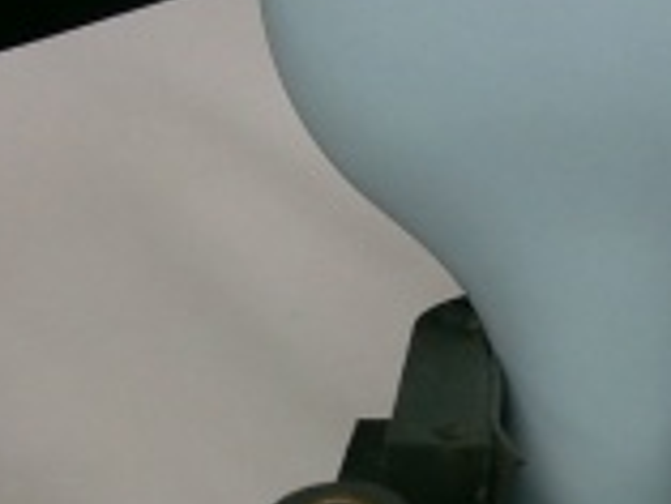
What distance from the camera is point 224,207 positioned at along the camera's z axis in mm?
400

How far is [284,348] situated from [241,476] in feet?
0.18

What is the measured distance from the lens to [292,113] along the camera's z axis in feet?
1.48

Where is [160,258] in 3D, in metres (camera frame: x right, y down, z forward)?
(-0.065, 0.003, 0.377)

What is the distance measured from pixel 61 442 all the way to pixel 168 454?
35 millimetres

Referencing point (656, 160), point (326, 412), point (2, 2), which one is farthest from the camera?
point (2, 2)

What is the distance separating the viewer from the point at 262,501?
0.934 feet

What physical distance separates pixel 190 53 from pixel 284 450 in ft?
0.87

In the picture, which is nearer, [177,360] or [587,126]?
[587,126]

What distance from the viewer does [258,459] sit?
0.30 meters

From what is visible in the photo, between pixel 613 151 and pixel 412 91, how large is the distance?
0.02 meters

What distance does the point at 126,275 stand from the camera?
0.37 m

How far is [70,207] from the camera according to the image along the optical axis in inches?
16.00

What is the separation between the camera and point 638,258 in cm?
7.5

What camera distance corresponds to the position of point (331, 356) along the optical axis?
12.97 inches

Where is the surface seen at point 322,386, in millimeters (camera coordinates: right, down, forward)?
(-3, 46, 318)

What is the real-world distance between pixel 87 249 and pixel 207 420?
10.5 cm

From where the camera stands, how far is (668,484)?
7.5cm

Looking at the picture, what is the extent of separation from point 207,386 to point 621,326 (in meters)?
0.26

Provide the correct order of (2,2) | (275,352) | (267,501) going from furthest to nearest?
(2,2) → (275,352) → (267,501)

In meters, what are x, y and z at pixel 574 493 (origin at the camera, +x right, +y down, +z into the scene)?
(0.020, 0.021, 0.077)

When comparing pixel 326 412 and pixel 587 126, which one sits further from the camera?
pixel 326 412

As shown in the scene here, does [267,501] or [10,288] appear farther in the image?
[10,288]
